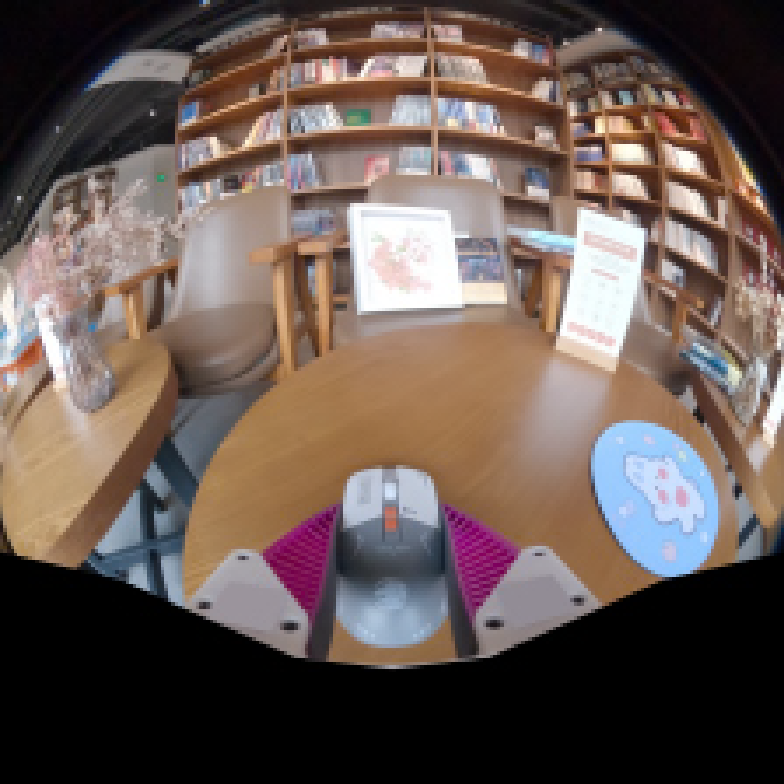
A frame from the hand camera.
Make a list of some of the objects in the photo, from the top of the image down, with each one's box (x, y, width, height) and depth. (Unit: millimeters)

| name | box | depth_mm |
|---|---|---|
| book | [364, 154, 24, 28] | 1539 |
| book | [525, 168, 25, 32] | 1423 |
| beige leather chair | [332, 175, 204, 171] | 824 |
| beige leather chair | [150, 186, 165, 210] | 753 |
| white framed picture | [346, 203, 116, 112] | 734 |
| white sign stand | [556, 210, 92, 161] | 299 |
| book | [455, 238, 53, 66] | 815 |

